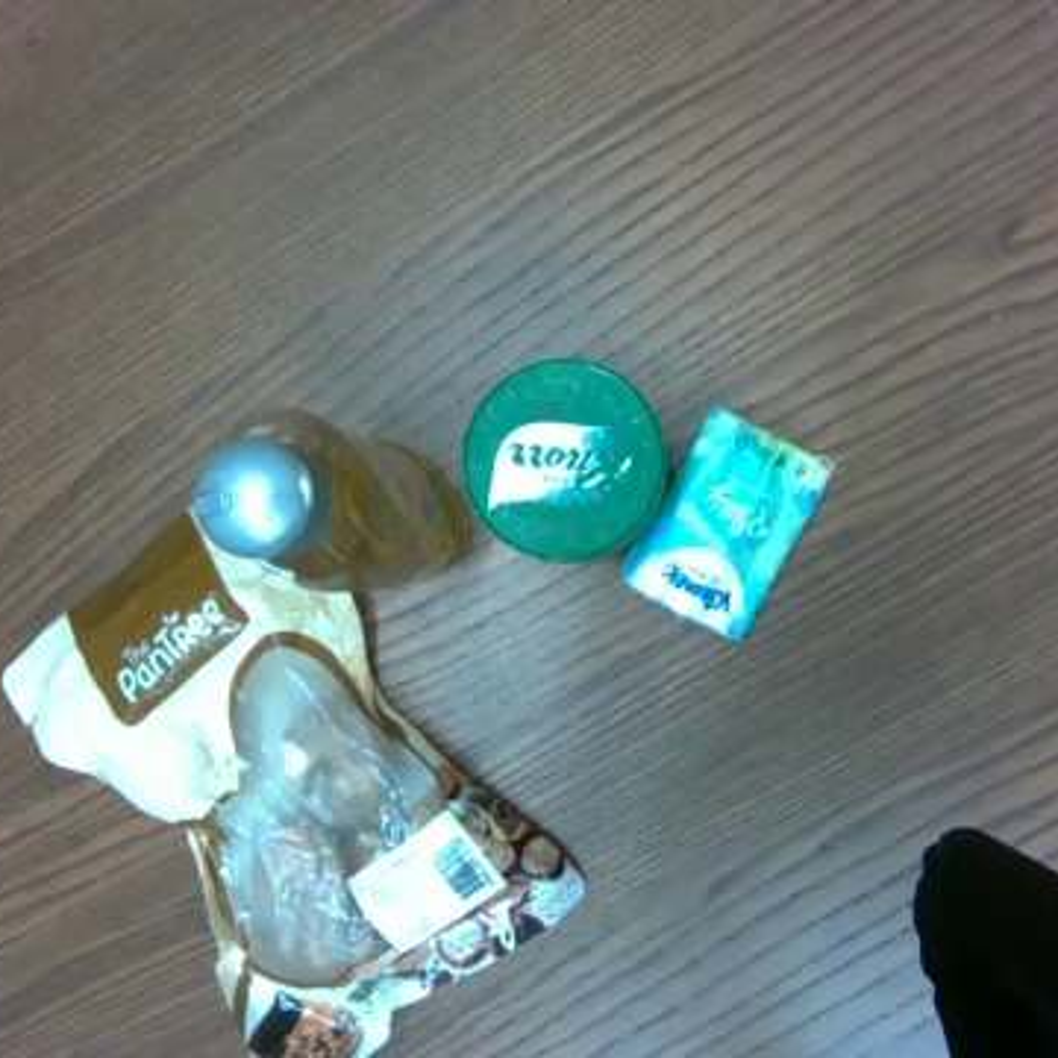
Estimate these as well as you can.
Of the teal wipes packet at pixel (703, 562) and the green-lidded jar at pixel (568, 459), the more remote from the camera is the teal wipes packet.
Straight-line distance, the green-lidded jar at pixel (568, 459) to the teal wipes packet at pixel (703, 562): 8.4 centimetres.
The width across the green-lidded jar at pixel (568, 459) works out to 6.3 centimetres.
